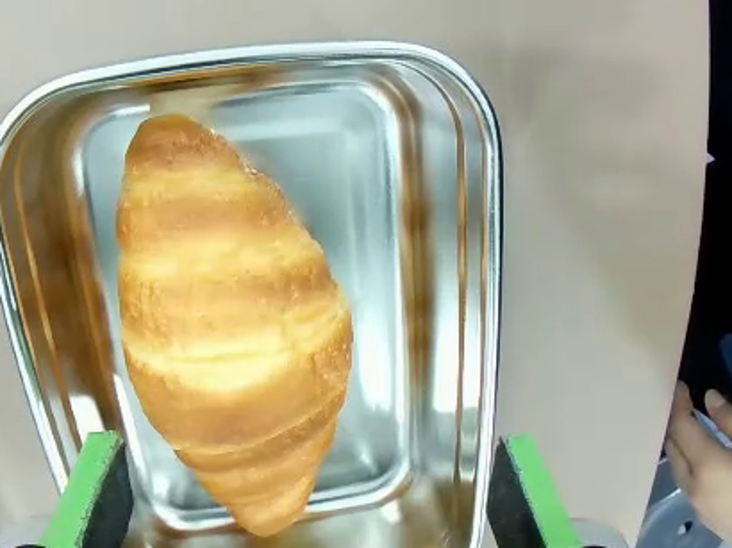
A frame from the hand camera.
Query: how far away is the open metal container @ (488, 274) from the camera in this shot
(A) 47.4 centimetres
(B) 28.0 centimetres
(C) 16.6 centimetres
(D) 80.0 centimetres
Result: C
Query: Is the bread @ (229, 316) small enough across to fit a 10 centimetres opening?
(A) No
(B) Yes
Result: B
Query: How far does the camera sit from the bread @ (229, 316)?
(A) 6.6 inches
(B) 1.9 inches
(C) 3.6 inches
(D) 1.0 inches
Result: A
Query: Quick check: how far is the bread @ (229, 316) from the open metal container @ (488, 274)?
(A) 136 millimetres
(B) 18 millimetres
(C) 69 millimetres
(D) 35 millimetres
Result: C
